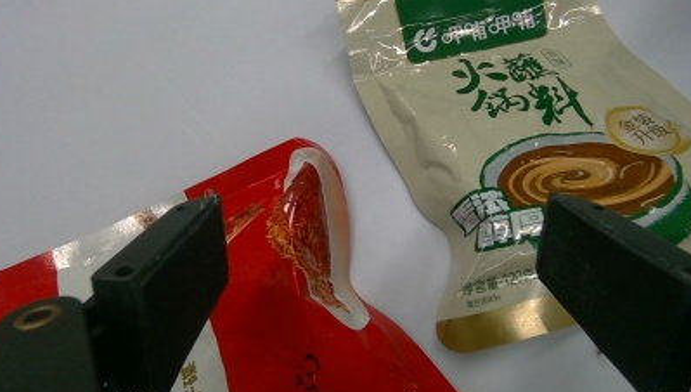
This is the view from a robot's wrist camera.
Comparing the spot at pixel (11,292) and the snack pouch at (303,328), the more distant object is the spot at pixel (11,292).
Comparing the spot at pixel (222,13) and the spot at pixel (42,221), the more distant object is the spot at pixel (222,13).
Comparing the spot at pixel (56,224) and the spot at pixel (257,66), the more distant object is the spot at pixel (257,66).
Comparing the spot at pixel (78,80) and the spot at pixel (385,68), the more distant object is the spot at pixel (78,80).
